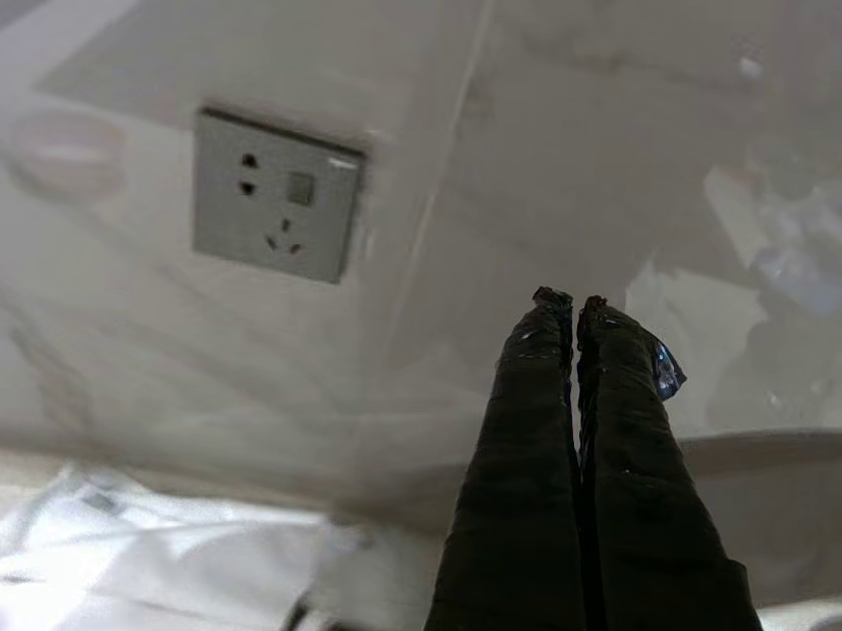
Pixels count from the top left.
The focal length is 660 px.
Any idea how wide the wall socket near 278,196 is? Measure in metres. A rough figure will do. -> around 0.09 metres
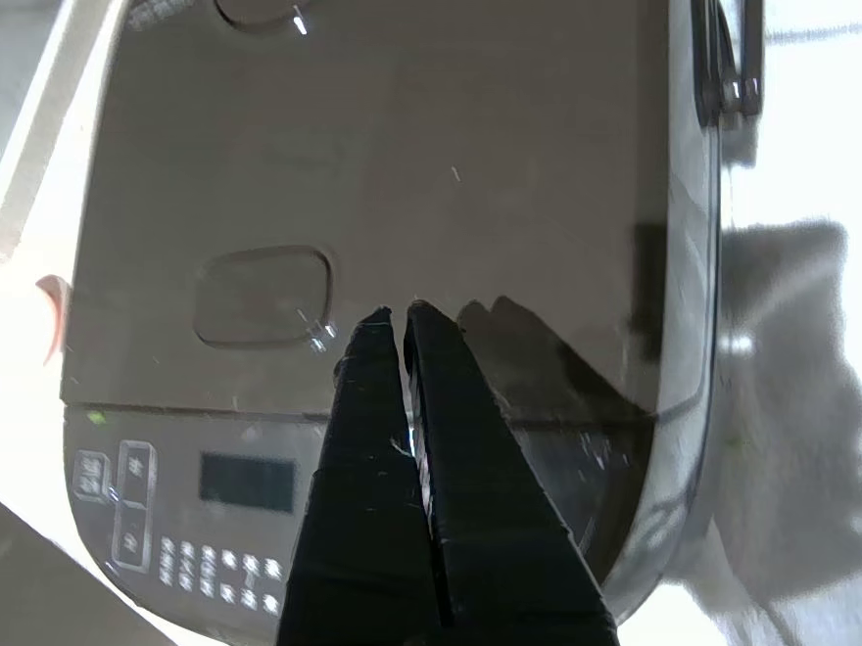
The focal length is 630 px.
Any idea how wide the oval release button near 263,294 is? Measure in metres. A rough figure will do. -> around 0.03 metres
